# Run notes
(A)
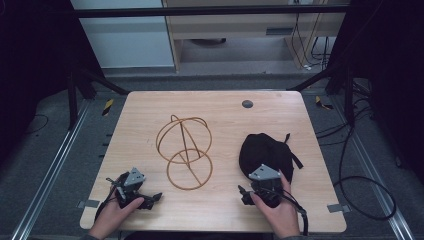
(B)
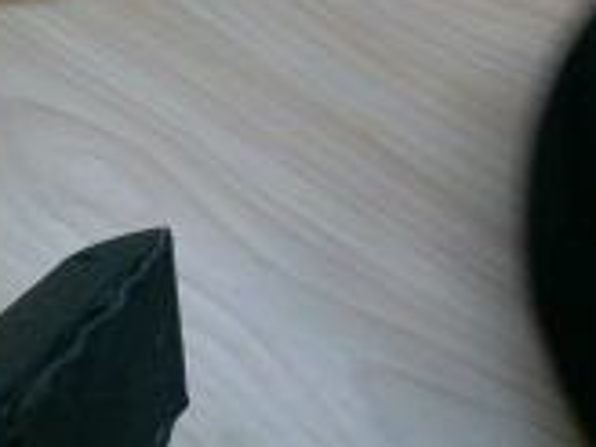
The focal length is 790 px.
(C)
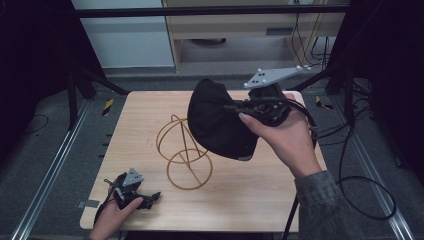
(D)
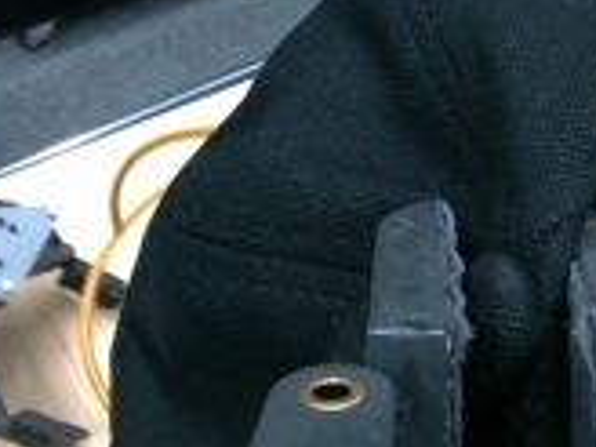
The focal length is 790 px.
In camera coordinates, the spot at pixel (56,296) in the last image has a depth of 53.8 cm.
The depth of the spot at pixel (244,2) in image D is 179.2 cm.
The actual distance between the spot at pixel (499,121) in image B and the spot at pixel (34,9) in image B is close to 11.2 cm.
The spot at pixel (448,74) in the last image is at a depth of 11.6 cm.
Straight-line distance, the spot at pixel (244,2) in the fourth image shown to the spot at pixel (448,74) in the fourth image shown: 174.6 cm.
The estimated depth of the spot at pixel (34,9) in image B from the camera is 19.6 cm.
